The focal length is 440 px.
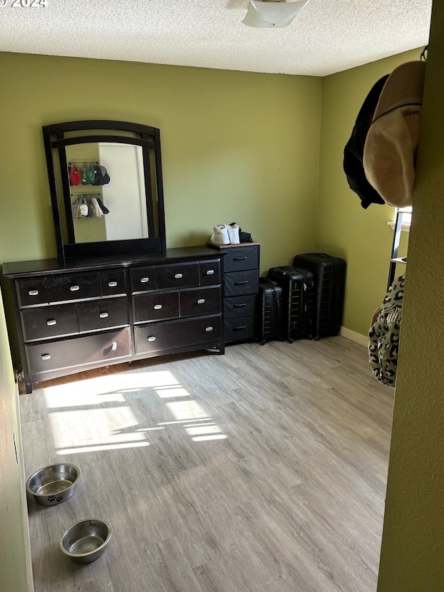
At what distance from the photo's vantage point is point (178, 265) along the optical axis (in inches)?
141

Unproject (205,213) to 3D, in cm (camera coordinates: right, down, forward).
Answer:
(-15, -76, 409)

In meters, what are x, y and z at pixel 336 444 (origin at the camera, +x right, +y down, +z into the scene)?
(0.68, 0.88, 2.65)

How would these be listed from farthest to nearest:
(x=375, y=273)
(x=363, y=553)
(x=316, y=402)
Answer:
(x=375, y=273), (x=316, y=402), (x=363, y=553)

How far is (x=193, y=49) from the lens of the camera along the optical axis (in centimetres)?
318

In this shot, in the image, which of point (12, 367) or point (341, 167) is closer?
point (12, 367)

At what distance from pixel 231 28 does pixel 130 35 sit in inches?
25.9

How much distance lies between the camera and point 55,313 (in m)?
3.25

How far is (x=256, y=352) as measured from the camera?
400 cm

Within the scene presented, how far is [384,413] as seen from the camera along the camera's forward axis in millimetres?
2983

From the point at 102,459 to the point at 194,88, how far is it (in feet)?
9.96

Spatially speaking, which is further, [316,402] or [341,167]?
[341,167]

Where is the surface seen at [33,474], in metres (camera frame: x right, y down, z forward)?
(-0.97, 0.92, 2.29)

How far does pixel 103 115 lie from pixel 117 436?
8.10 ft

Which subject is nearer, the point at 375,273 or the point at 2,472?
the point at 2,472

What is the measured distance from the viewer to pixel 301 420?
2.89 m

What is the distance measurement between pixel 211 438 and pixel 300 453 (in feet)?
1.77

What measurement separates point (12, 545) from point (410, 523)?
95 centimetres

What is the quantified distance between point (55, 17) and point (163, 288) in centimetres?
192

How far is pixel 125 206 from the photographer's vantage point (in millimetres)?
3696

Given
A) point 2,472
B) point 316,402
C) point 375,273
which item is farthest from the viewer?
point 375,273

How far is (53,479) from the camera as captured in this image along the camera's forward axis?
236cm

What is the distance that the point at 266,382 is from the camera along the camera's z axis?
11.3 feet
